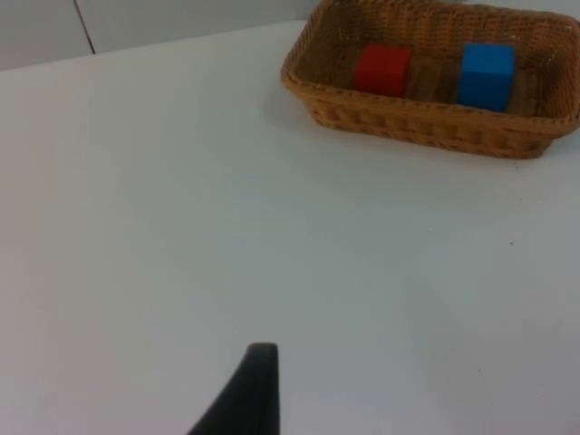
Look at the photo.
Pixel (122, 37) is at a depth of 28.1 inches.
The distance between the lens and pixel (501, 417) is 15.6 inches.
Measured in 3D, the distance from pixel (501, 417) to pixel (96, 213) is 15.6 inches.
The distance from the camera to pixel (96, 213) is 21.3 inches.
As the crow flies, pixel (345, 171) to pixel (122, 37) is 14.2 inches.
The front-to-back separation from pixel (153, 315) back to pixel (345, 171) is 3.9 inches.
